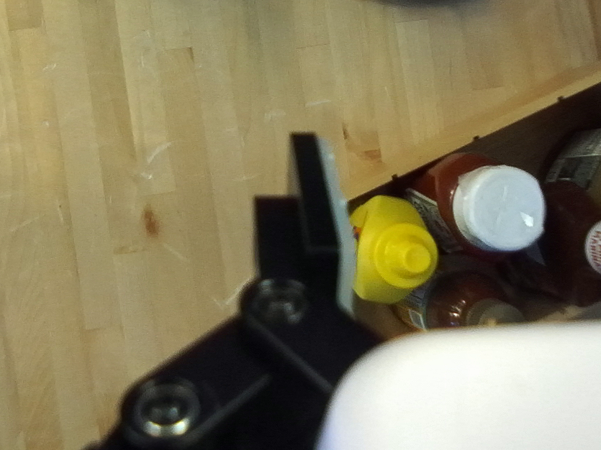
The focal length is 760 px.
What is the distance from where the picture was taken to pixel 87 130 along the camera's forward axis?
1.896 feet

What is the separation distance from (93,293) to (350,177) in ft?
0.73

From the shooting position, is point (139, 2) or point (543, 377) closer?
point (543, 377)

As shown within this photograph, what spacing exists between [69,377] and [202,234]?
0.15 meters

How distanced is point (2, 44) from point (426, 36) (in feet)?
1.12

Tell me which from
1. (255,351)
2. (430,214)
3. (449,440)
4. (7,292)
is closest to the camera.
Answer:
(449,440)

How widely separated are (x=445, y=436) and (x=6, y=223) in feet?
1.79

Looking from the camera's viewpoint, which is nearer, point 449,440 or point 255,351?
point 449,440

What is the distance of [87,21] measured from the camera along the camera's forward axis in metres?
0.57

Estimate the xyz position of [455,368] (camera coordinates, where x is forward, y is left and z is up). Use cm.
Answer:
(9.2, -1.8, -1.6)

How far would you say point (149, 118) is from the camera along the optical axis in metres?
0.59

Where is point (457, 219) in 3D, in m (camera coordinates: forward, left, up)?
(0.484, -0.097, 0.004)

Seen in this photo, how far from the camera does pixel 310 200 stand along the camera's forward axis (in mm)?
138

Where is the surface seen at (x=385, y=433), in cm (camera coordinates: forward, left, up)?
(8.4, -0.9, -2.2)

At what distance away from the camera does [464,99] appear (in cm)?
63.0

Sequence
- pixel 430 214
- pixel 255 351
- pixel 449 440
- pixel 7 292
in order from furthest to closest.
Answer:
pixel 7 292 > pixel 430 214 > pixel 255 351 > pixel 449 440

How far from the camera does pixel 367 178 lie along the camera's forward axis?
55.7 centimetres

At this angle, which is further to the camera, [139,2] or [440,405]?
[139,2]

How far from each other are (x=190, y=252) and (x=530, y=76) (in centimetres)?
31.7

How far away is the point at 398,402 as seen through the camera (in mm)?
87

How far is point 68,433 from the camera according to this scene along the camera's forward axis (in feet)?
1.92

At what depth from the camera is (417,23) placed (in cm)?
62.0

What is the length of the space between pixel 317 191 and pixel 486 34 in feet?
1.75
